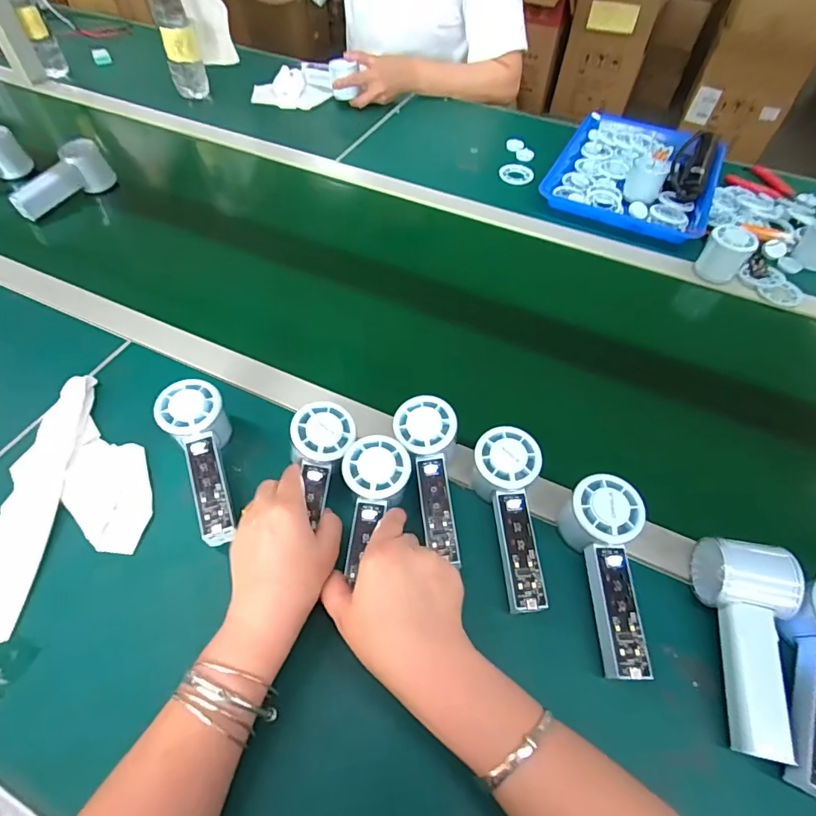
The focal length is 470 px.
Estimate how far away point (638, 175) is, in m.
0.78
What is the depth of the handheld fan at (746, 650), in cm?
36.6
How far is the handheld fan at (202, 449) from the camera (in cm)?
44.7
